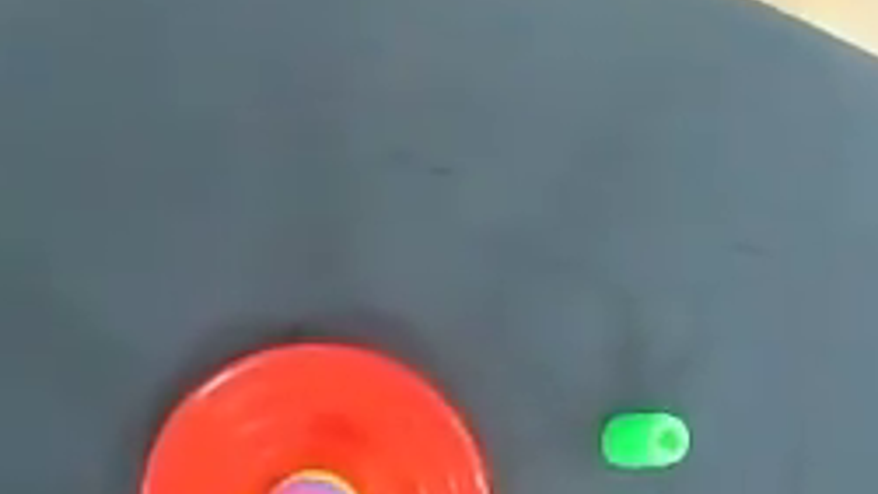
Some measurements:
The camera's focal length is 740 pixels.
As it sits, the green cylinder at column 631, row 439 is 4.7 centimeters tall.
